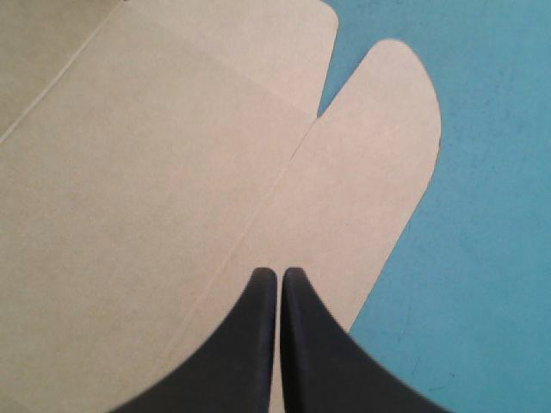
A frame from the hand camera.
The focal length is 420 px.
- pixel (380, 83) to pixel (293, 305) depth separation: 0.26 metres
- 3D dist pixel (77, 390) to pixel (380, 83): 0.31 metres
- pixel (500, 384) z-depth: 0.30 metres
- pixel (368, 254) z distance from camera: 0.31 metres
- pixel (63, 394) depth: 0.27 metres
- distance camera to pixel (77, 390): 0.27 metres
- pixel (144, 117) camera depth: 0.32 metres
